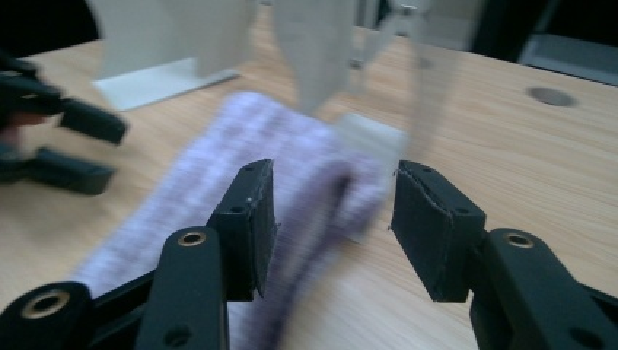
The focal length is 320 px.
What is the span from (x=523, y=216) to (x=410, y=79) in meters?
0.221

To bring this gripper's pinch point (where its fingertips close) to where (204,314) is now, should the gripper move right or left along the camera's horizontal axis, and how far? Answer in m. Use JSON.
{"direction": "left", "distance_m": 0.025}

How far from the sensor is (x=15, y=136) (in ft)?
0.710

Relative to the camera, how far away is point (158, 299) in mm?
52

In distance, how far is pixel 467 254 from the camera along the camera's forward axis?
0.072m

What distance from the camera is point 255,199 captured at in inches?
3.16

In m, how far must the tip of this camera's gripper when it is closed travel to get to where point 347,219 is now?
0.061

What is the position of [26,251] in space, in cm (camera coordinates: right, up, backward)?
(-16.2, -4.4, -18.1)

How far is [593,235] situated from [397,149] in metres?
0.143

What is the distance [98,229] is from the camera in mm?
195

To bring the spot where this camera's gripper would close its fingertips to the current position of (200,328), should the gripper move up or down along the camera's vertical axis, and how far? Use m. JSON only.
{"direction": "down", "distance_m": 0.017}

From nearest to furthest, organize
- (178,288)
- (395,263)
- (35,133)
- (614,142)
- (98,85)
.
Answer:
(178,288)
(395,263)
(35,133)
(614,142)
(98,85)

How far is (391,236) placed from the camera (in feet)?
0.654

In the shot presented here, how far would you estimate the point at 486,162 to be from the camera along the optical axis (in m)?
0.263

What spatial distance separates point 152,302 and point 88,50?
0.491m

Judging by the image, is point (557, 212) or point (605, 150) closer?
point (557, 212)

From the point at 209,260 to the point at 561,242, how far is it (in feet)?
0.755

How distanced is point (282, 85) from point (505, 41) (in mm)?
1510

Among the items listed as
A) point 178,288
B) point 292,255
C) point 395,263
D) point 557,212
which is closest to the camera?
point 178,288

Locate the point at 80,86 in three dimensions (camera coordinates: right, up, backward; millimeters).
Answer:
(-246, 95, -339)

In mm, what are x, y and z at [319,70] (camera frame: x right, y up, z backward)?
(10, 87, -264)

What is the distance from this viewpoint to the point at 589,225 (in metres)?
0.213

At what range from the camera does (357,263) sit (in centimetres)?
18.4

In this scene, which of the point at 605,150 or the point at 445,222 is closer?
the point at 445,222

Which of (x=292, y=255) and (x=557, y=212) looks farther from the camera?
(x=557, y=212)

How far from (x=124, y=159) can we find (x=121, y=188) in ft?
0.114

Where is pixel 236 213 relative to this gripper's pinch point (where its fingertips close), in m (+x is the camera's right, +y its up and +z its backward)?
(-0.025, -0.002, 0.040)
